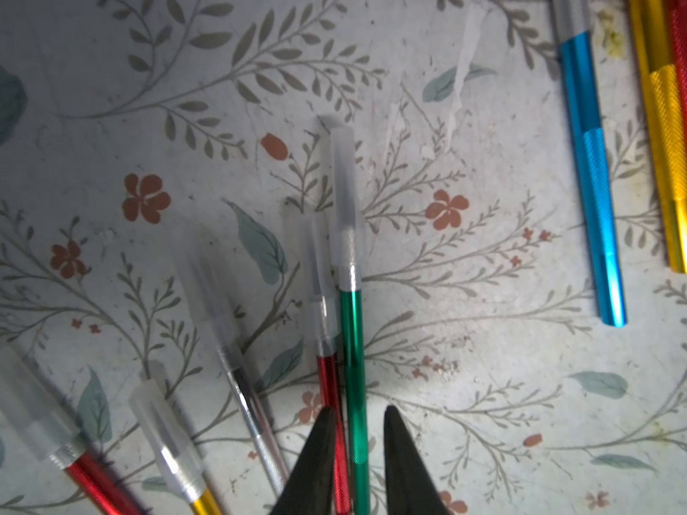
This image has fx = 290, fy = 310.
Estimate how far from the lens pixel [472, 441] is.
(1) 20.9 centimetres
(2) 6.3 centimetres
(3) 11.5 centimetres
3
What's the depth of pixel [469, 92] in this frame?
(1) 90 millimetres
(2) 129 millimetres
1
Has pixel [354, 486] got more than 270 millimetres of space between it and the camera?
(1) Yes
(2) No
2
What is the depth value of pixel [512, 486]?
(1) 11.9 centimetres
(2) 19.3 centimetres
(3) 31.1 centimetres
1
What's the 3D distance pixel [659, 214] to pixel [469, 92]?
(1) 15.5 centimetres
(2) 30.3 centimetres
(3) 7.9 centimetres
3
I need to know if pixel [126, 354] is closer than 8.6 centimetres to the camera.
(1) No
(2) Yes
1
